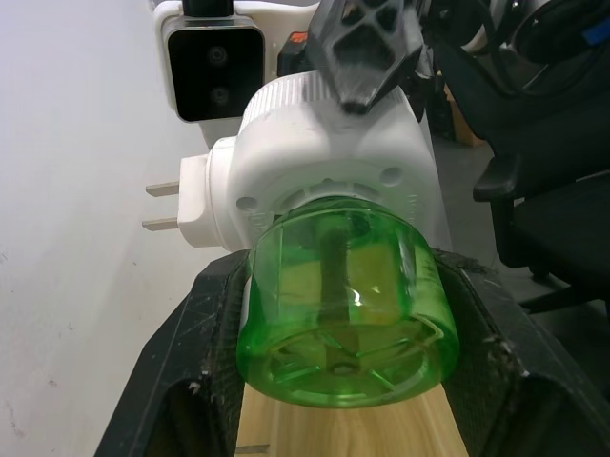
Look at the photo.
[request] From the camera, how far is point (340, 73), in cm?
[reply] 8.2 centimeters.
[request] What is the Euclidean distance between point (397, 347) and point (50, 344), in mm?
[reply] 238 millimeters.
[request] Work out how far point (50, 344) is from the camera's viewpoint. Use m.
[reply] 0.227 meters.
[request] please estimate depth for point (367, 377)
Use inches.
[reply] 3.0 inches.
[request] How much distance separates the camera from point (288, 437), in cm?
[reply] 35.7 centimeters.
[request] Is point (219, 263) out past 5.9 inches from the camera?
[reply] No.
